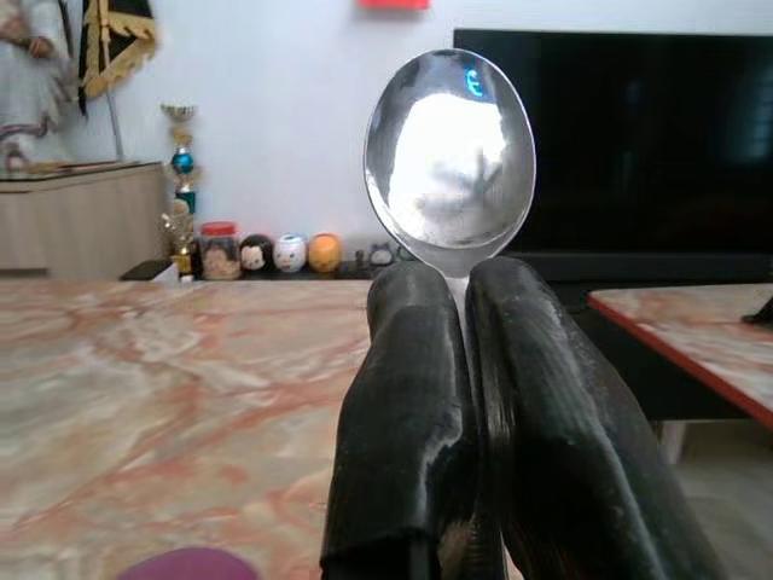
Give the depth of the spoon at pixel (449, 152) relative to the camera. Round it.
The depth is 11 centimetres.
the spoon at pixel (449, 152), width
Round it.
Best guess: 4 centimetres.
